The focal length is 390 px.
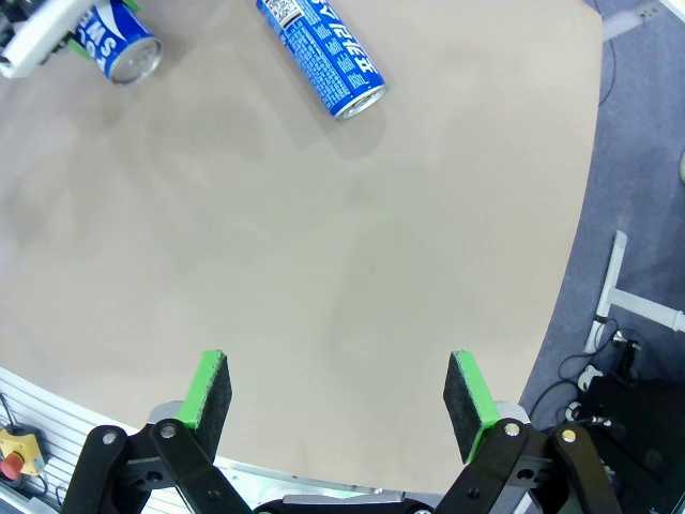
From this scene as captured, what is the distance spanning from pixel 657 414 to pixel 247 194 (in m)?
1.339

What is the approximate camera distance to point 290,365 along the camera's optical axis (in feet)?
1.153

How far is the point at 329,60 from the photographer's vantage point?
0.265 metres

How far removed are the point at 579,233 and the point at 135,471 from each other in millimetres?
1502

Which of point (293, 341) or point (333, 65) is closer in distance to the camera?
point (333, 65)

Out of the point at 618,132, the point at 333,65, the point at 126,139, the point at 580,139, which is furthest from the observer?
the point at 618,132

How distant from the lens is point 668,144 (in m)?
1.222

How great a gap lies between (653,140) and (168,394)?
73.11 inches

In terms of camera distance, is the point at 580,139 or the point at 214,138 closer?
the point at 214,138

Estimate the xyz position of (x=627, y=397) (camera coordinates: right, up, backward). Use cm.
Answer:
(99.5, -46.4, -104.2)

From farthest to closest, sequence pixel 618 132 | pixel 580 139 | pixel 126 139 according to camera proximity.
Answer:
pixel 618 132 → pixel 580 139 → pixel 126 139

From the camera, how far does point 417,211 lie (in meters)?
0.338

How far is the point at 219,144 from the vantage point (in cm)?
31.8

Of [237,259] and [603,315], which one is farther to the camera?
[603,315]

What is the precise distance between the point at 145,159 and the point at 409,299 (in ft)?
0.908

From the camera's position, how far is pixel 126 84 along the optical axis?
0.281 meters

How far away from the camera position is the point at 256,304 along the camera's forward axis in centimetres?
34.1

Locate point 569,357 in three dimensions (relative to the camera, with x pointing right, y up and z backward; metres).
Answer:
(0.897, -0.364, -1.328)

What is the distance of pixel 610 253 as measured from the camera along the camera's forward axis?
4.165ft

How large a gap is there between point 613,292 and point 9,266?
65.74 inches

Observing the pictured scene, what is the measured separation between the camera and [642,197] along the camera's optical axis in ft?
4.089

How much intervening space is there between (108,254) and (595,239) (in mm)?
1508

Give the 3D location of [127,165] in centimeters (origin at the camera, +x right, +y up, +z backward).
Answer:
(-20.1, 9.3, -31.5)
